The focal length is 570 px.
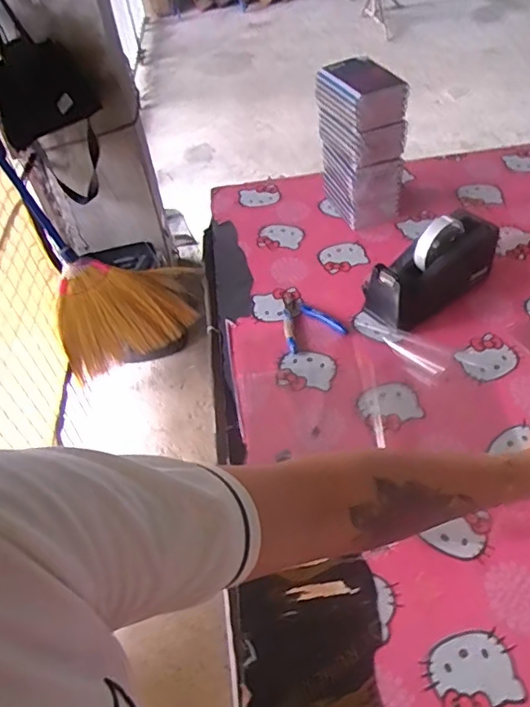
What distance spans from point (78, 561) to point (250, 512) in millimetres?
113

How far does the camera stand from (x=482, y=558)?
1.954 ft

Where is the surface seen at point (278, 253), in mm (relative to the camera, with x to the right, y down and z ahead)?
(24, -173, 1004)

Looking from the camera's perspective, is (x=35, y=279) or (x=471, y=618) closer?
(x=471, y=618)

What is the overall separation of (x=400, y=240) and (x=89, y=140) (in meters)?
1.246

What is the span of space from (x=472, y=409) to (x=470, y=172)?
60.6 cm

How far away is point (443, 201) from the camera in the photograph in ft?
3.512

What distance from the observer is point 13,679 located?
20.9cm

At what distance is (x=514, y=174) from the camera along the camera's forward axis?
1.117 m

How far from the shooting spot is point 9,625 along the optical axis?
214 mm

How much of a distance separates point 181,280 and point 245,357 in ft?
3.866

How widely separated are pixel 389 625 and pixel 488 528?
6.03 inches

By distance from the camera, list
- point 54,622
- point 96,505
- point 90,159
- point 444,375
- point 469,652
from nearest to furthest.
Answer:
1. point 54,622
2. point 96,505
3. point 469,652
4. point 444,375
5. point 90,159

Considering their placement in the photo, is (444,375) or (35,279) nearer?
(444,375)

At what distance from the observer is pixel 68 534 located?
0.817 feet

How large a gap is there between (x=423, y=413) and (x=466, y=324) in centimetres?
18.1

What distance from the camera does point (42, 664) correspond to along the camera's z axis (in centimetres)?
22.0

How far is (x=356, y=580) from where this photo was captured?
59.2 centimetres

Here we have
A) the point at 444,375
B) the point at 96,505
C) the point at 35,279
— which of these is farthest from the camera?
the point at 35,279

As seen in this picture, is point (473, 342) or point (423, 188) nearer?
point (473, 342)

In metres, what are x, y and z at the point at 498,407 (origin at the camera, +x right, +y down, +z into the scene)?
(0.298, 0.069, 0.727)

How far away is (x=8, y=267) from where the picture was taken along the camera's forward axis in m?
1.588

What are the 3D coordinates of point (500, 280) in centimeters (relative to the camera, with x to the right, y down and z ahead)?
(36.3, -11.2, 88.4)
